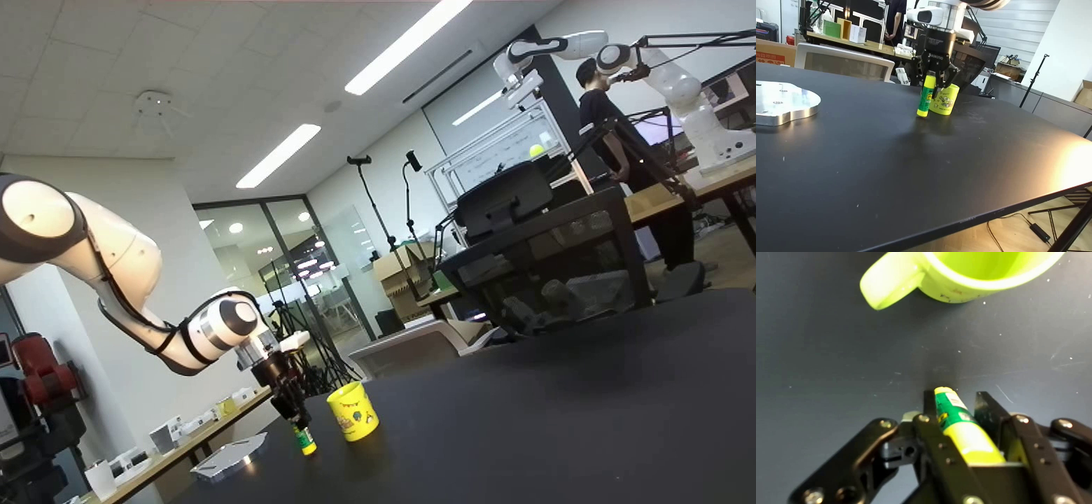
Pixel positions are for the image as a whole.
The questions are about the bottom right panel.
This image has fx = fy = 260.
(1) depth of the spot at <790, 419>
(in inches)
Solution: roughly 9.2 inches
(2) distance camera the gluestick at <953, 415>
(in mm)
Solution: roughly 151 millimetres
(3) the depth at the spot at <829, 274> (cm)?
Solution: roughly 21.2 centimetres
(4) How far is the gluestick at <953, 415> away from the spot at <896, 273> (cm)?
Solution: roughly 8.6 centimetres
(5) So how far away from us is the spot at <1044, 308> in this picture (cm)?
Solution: roughly 23.1 centimetres
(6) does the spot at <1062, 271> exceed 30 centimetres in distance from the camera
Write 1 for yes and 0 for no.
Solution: 0
